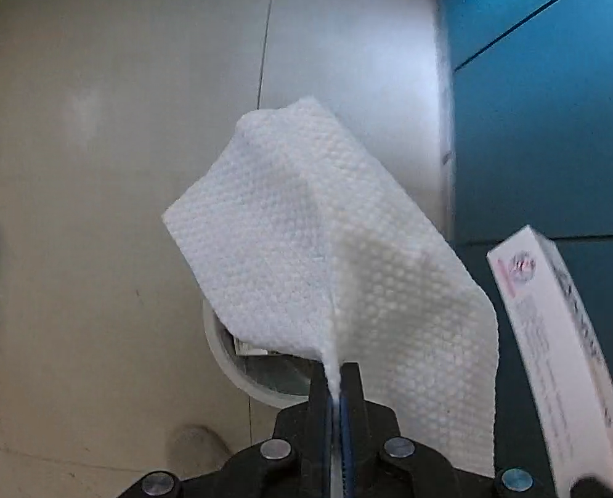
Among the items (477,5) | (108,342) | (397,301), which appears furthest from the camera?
(108,342)

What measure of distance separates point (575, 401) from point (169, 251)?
640mm

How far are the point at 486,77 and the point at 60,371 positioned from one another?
0.948 m

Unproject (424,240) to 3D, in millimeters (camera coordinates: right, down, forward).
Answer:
(48, -4, 148)

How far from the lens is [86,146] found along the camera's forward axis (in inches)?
24.34

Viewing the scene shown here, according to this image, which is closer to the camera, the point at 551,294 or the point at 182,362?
the point at 551,294

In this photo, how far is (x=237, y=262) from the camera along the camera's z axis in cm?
15.5

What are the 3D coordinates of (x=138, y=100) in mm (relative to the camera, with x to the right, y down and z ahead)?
(-328, -291, 638)

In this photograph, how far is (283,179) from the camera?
150 millimetres

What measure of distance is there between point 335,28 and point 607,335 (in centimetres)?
75.3

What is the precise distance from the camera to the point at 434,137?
75.2 centimetres

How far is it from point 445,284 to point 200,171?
598mm

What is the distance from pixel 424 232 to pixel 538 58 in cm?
44.3

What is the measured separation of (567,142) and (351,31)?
546 millimetres

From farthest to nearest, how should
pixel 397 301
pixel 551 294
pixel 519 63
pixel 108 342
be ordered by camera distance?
pixel 108 342 → pixel 519 63 → pixel 551 294 → pixel 397 301

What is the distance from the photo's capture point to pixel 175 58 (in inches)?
25.62

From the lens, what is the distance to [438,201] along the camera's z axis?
2.470 ft

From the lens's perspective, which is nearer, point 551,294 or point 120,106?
point 551,294

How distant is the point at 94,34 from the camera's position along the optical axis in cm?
61.3

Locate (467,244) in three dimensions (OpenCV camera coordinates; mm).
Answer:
(268, -10, 586)

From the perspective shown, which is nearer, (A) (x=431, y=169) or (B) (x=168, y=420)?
(B) (x=168, y=420)

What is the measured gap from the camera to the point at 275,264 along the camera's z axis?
14.9cm

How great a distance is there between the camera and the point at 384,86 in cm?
73.2
